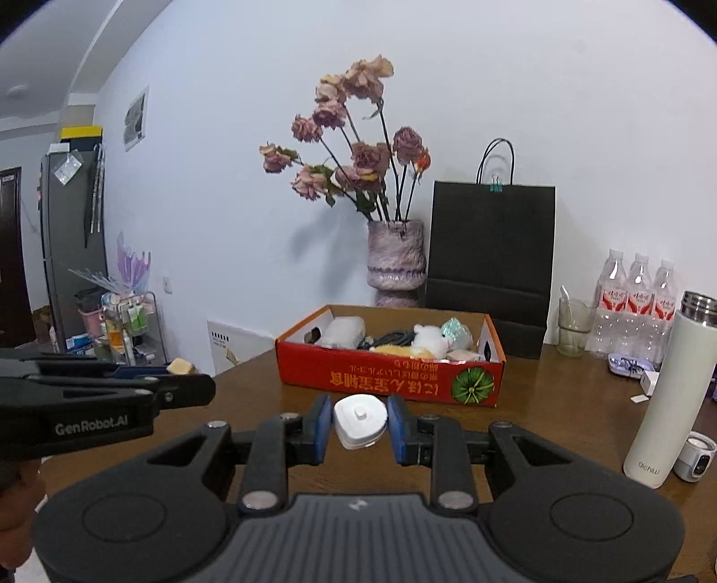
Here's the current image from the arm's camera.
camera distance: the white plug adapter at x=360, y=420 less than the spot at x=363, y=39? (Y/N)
Y

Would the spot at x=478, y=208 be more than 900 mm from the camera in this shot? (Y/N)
N

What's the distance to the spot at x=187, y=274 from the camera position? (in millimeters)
1331 mm

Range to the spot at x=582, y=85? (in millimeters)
441 mm

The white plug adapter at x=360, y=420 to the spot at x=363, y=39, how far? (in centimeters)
96.9 cm

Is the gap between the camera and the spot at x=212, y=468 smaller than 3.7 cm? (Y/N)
N

